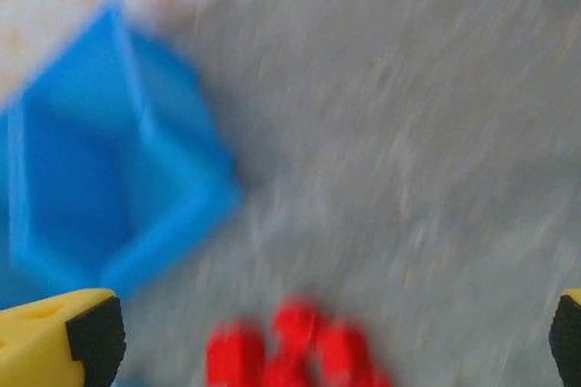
tool-frame planar end effector move to the red bricks near 295,369 = 1.1 inches to the left, then 8.2 inches down
required lateral move for the bin near 83,176 = left
the red bricks near 295,369 forward distance from tips along the approach axis = 5.6 inches
the bin near 83,176 forward distance from tips along the approach axis = 12.8 inches
